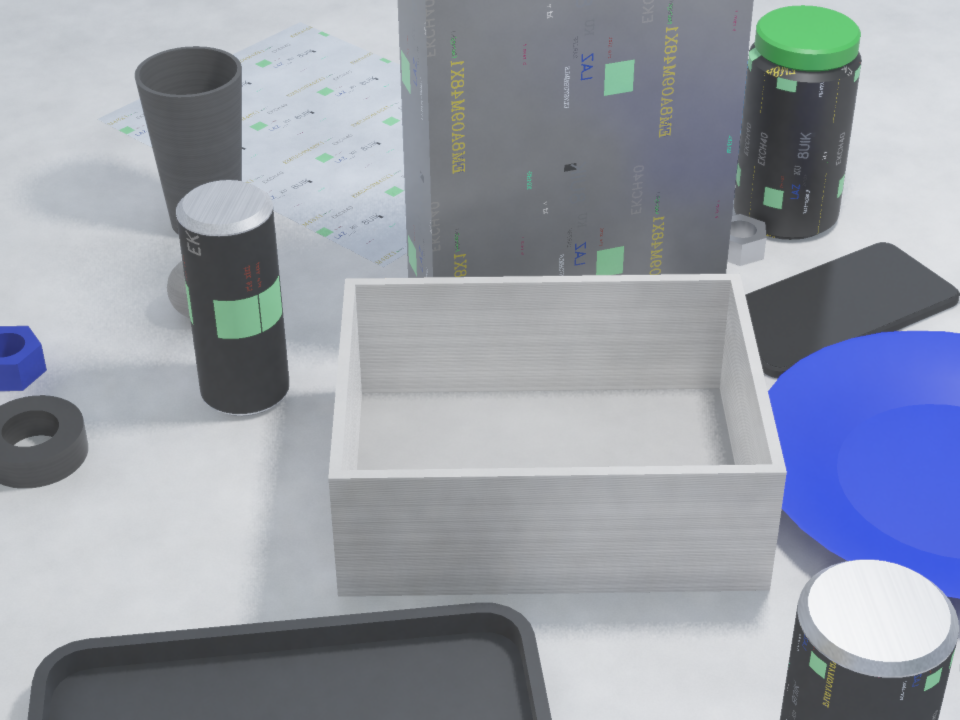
What's the camera's distance to the surface at (263, 379)?
98 centimetres, roughly.
Find the distance between the phone at (843, 303) and the camera.
Around 107 centimetres.
depth of the can at (234, 296)
The camera is 94 centimetres from the can at (234, 296).
Please tell me the depth of the cup at (192, 122) as seen from the camera.
I'd estimate 108 centimetres.
The surface at (808, 353) and the cup at (192, 122): distance?
Best guess: 41 centimetres.
Tell me how far into the scene the nut at (746, 240) sits, measured from the camera.
Close to 111 centimetres.
